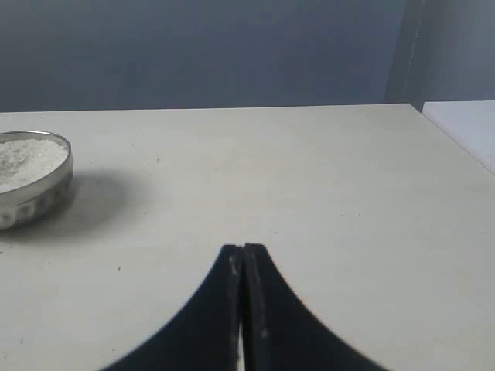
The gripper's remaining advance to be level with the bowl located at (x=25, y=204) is 234 millimeters.
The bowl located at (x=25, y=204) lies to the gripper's left.
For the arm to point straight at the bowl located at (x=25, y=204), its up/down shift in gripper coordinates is 88 millimeters down.
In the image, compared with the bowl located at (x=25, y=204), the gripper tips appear lower.
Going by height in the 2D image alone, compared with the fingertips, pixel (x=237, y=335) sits lower.
